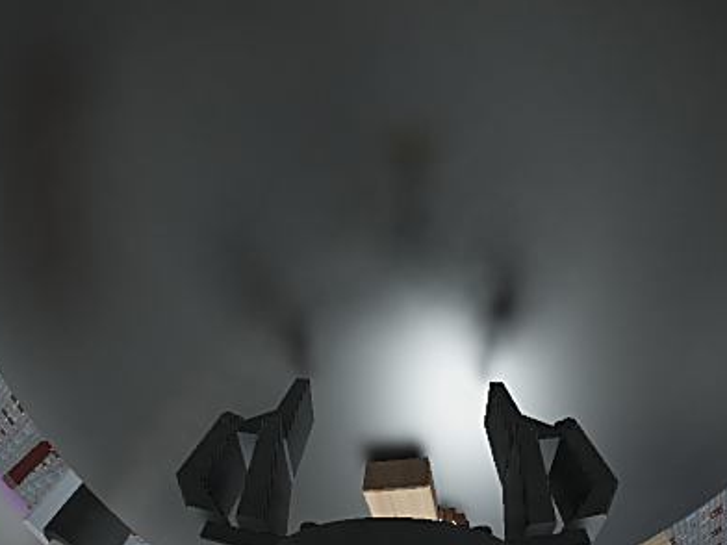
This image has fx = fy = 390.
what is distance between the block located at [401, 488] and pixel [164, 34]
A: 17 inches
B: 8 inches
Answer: B
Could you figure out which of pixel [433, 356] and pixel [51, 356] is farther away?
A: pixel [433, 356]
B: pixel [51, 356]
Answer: B
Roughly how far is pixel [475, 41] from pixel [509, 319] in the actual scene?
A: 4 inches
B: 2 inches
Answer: A
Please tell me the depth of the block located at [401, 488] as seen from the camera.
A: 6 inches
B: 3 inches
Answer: A
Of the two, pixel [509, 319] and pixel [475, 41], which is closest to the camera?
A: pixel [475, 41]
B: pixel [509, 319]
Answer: A
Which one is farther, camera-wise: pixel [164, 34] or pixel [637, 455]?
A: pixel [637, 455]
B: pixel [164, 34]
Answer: A
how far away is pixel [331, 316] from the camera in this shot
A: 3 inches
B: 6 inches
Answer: B
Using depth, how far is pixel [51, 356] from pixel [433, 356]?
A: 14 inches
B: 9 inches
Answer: B
